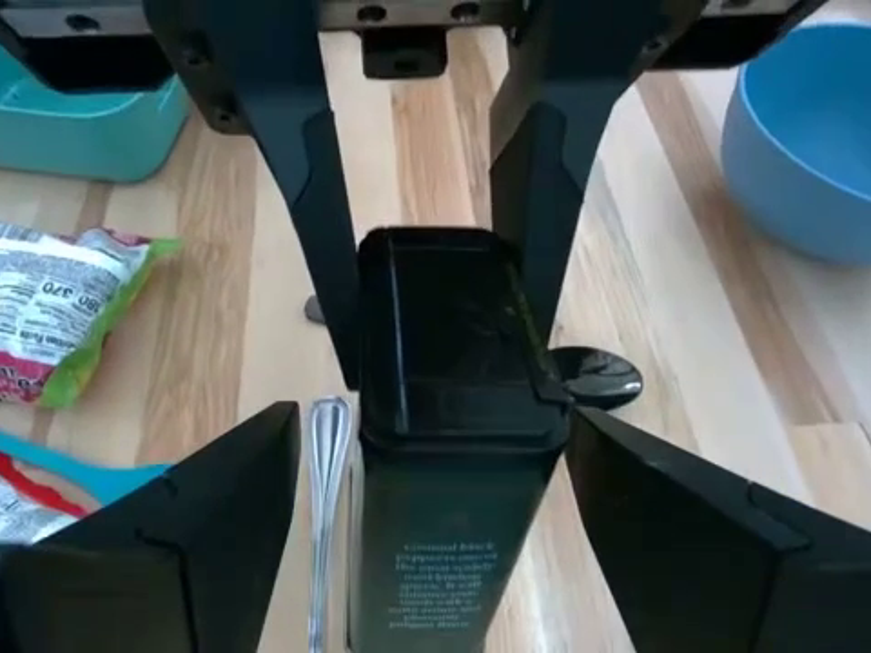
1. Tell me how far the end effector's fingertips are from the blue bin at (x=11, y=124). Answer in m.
0.337 m.
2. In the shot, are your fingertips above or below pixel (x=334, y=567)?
Above.
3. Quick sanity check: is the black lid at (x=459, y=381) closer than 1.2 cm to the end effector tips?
No.
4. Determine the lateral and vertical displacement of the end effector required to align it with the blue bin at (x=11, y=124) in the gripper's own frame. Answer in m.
0.219 m to the left, then 0.048 m up.
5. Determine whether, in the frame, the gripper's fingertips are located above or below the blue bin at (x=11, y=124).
Below.
